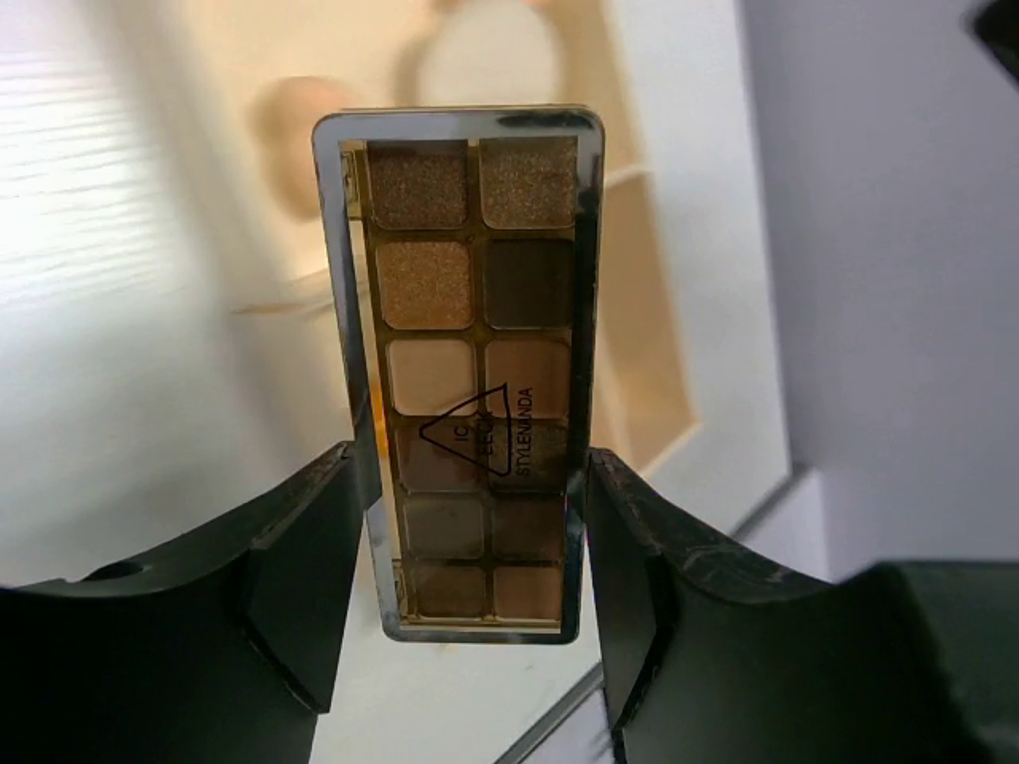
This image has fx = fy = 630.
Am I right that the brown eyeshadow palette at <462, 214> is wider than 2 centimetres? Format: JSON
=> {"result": true}
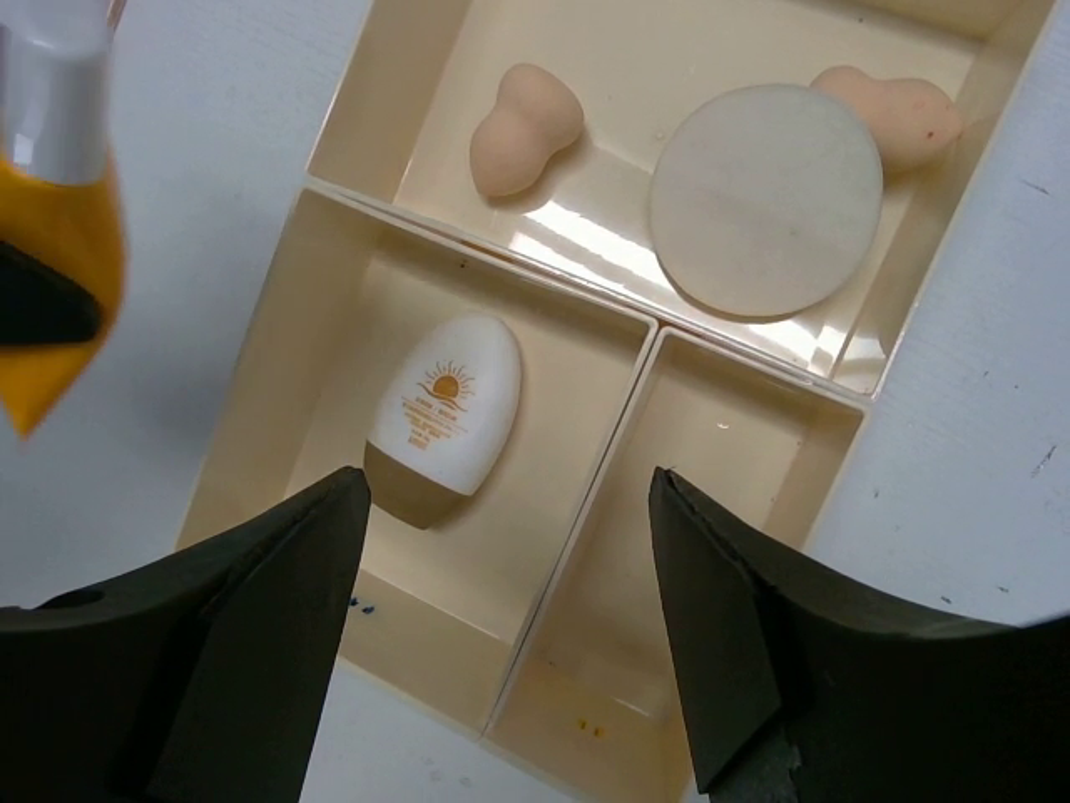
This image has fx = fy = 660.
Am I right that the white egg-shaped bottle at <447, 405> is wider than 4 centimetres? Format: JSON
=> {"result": true}
